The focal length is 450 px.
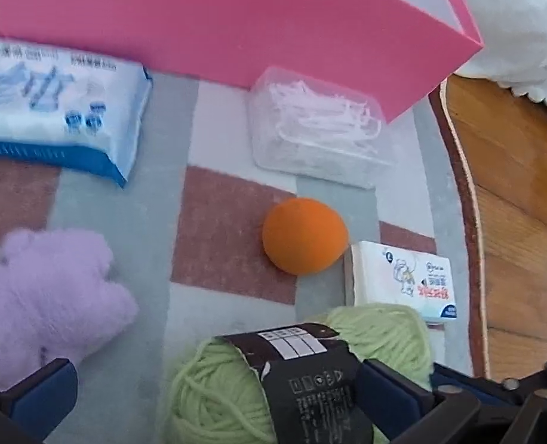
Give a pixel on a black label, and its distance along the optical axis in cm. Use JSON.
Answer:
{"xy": [273, 397], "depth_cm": 13.5}

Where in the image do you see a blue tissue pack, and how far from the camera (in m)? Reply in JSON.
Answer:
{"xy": [29, 107], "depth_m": 0.185}

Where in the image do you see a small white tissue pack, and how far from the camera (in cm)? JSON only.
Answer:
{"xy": [399, 280], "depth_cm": 25.0}

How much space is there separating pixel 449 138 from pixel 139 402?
33.9 centimetres

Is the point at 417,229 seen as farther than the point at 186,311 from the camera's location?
Yes

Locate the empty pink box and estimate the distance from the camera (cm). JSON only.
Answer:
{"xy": [209, 5], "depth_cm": 21.1}

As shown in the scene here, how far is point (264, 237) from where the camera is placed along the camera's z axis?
22.6cm

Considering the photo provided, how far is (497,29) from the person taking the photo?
0.394 meters

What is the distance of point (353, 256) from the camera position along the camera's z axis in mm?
244

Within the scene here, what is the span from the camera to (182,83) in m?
0.261

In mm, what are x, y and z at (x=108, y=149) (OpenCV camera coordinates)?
(-76, -35, 196)

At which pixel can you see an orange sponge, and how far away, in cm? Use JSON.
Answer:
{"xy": [304, 234], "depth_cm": 21.8}

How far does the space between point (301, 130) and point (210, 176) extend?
0.059 metres

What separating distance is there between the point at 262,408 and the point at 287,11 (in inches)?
7.57

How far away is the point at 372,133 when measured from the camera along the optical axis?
0.282m

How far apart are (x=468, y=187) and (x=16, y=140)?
1.128ft

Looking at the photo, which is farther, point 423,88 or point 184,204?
point 423,88

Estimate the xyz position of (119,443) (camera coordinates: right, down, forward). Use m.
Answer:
(-0.064, 0.095, 0.165)

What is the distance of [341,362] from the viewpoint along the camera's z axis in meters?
0.152

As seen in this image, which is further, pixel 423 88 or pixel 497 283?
pixel 497 283

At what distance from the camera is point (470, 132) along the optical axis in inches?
16.50

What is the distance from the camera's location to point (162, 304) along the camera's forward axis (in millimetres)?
201
